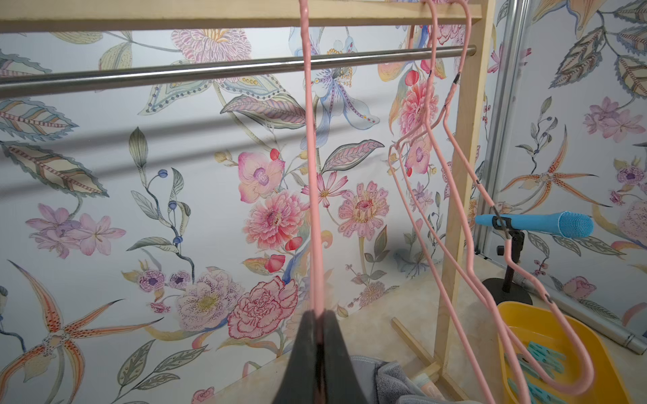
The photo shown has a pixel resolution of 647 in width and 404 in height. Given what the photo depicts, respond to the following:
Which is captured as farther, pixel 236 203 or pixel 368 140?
pixel 368 140

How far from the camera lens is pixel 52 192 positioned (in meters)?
0.291

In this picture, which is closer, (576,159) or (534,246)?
(576,159)

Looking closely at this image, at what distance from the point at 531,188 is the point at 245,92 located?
802 mm

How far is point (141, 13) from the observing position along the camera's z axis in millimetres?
124

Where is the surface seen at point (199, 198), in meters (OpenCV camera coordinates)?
(-0.198, 0.003, 0.372)

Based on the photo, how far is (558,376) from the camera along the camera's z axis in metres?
0.443

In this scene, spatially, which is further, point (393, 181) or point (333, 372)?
point (393, 181)

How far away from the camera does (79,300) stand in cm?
33.6

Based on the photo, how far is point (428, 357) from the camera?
489mm

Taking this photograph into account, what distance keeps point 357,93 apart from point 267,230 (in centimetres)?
30.9

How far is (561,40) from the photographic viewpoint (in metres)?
0.532

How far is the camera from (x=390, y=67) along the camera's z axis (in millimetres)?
469

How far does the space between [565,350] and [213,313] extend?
2.401 ft

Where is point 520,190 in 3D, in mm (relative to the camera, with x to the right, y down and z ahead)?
(603, -19, 682)

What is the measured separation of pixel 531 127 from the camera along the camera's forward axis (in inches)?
24.55

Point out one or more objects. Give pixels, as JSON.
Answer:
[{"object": "rail", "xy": [175, 73]}, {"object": "bare pink hanger", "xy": [312, 175]}]
